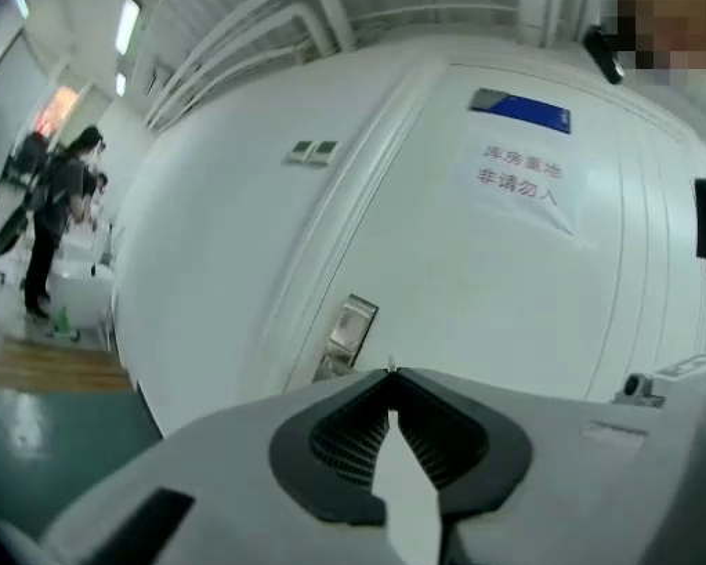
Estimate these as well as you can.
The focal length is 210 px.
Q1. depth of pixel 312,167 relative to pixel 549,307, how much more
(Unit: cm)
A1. around 29.3 centimeters

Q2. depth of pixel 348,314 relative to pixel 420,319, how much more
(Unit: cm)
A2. around 6.4 centimeters

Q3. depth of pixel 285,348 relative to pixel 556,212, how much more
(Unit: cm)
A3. around 20.8 centimeters

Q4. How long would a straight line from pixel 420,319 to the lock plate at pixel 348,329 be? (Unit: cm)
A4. around 15.1 centimeters

